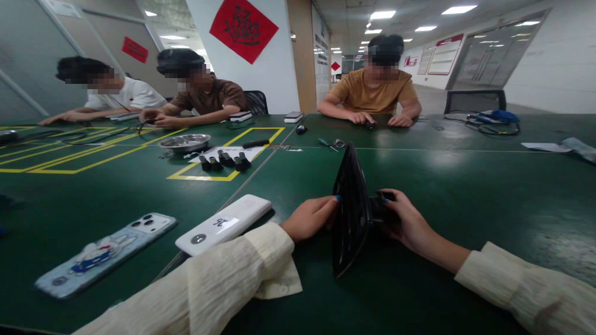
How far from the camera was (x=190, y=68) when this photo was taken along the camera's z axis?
3.523 feet

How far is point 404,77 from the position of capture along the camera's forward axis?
1029 millimetres

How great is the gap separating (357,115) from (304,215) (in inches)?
31.35

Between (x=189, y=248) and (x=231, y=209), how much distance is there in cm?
9.0

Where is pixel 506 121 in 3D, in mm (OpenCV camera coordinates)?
(1069, -311, 780)

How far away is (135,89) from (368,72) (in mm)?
1912

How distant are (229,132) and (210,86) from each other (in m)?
0.622

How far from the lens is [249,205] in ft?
1.201

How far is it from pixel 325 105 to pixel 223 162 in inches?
30.64

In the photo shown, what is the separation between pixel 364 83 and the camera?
109.4cm

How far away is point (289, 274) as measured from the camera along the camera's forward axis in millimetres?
264

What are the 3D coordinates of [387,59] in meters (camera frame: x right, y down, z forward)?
(0.459, -0.733, 0.837)

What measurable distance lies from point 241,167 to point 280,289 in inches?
16.28

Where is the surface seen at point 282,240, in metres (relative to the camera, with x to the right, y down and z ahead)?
(-0.020, 0.133, 0.261)

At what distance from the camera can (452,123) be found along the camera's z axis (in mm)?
845

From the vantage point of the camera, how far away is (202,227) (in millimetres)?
334

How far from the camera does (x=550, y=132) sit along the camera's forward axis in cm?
68.1

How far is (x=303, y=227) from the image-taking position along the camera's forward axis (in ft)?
0.904
